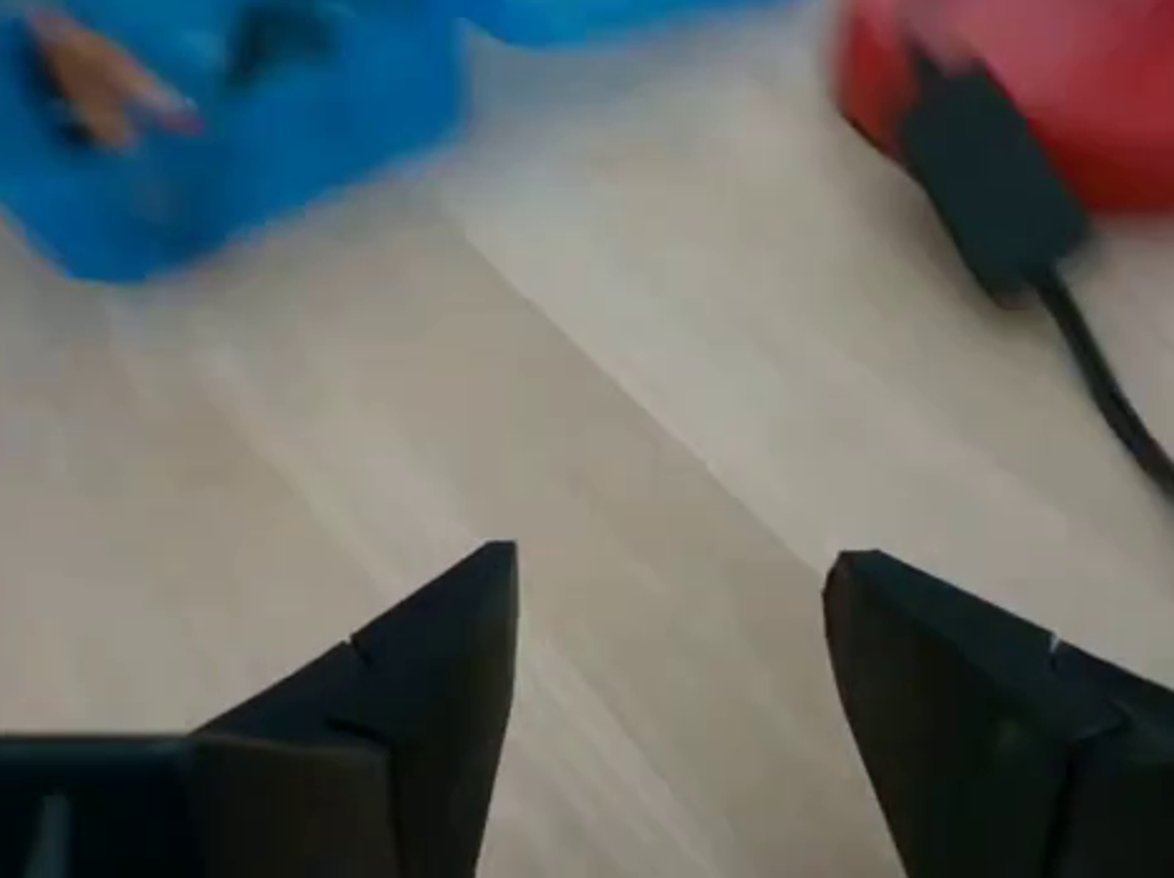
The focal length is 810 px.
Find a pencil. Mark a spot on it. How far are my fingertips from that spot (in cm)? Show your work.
Where the fingertips would meet: at (671, 568), depth ≈ 10.9 cm
Pencil: at (101, 71), depth ≈ 26.4 cm
Forward = object depth - fingertip depth = 26.4 - 10.9 = 15.5 cm
Right of the fingertips ≈ -17.3 cm
Down from the fingertips ≈ -13.7 cm
Straight-line distance = sqrt(forward^2 + right^2 + down^2) = sqrt(15.5^2 + (-17.3)^2 + (-13.7)^2) = 27.0 cm
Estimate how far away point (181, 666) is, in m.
0.155
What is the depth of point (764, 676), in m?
0.145
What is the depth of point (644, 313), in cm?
20.0
